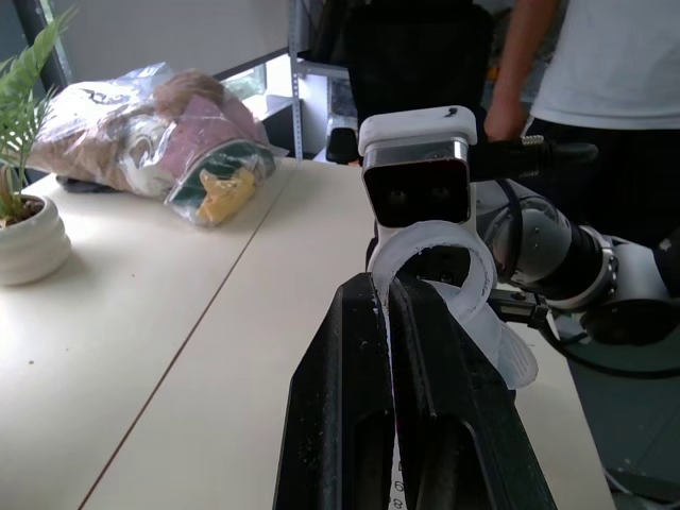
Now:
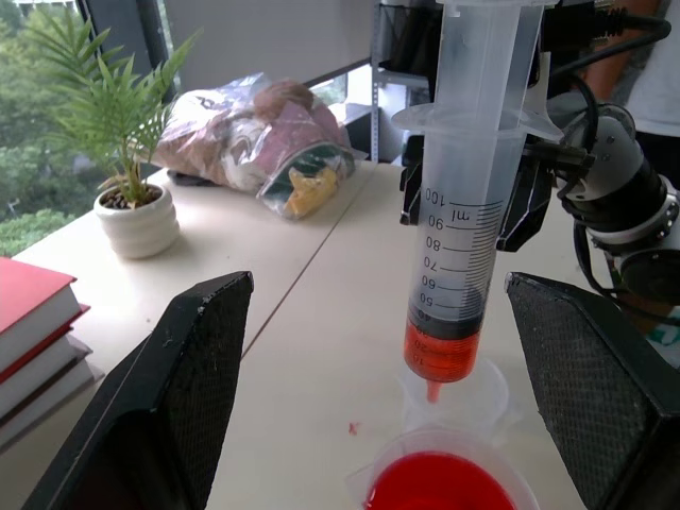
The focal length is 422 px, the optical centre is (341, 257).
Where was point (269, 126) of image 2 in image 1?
[173, 124]
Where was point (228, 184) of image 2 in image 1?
[131, 189]
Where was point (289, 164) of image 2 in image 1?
[199, 165]
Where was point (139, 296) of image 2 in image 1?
[20, 333]
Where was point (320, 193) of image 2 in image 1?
[237, 197]
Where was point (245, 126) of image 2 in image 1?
[146, 124]
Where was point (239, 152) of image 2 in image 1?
[140, 153]
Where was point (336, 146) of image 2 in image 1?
[252, 143]
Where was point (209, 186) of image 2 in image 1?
[109, 192]
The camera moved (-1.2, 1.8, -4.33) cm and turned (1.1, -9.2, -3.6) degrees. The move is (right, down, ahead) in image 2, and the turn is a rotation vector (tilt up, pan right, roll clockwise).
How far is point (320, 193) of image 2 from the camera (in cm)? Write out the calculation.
Match in image 1: (237, 197)
Lens distortion: small
Corrected for the turn = (237, 197) rotated by (-1.1, 9.2, 3.6) degrees = (310, 203)
Disparity in x = 310 − 320 = -10 px
Pixels from centre = 310 − 341 = -31 px
Depth = (focal length × move right − pixels from centre × move ahead) ÷ disparity = (422 × (-1.2) − (-31) × (-4.33)) ÷ (-10) = (-506.4 − 134.23) ÷ (-10) = -640.63 ÷ (-10) = 64.1 cm
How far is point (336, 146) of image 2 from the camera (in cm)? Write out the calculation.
Match in image 1: (252, 143)
Lens distortion: small
Corrected for the turn = (252, 143) rotated by (-1.1, 9.2, 3.6) degrees = (328, 151)
Disparity in x = 328 − 336 = -8 px, too small to triangulate
Depth ≈ 67.9 cm
